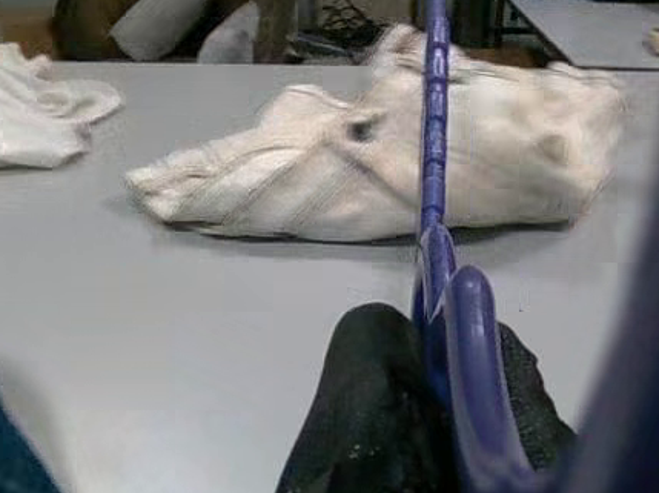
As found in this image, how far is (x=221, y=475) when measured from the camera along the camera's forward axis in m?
0.26

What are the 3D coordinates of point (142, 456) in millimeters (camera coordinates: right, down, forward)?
(-81, 91, 272)

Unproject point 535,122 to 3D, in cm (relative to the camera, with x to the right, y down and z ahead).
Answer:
(13.4, -8.1, 40.5)

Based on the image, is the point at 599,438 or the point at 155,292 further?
the point at 155,292

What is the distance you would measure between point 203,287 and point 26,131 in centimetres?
28.7

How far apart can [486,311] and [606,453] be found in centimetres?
2.1

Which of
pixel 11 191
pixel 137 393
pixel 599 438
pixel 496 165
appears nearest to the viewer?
pixel 599 438

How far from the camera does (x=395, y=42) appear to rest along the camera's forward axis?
0.46 m

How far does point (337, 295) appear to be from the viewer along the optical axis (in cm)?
37.2

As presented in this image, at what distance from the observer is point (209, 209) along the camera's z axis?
0.43 m

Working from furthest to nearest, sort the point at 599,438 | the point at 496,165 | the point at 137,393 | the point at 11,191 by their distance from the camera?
the point at 11,191 > the point at 496,165 > the point at 137,393 > the point at 599,438

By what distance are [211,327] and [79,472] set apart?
0.347ft

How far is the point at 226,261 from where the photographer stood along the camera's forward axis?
41.1cm

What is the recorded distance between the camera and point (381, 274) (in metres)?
0.39

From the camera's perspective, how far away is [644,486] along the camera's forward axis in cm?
6.1

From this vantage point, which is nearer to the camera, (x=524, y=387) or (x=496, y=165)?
(x=524, y=387)

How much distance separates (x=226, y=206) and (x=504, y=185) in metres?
0.18

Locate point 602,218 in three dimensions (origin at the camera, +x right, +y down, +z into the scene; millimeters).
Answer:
(196, -20, 438)

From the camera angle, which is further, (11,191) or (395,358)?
(11,191)

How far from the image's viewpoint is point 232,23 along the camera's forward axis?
4.505 feet

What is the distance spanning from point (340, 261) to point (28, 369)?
0.19 m

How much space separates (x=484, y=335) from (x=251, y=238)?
14.77 inches

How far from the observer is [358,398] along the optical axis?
68 mm
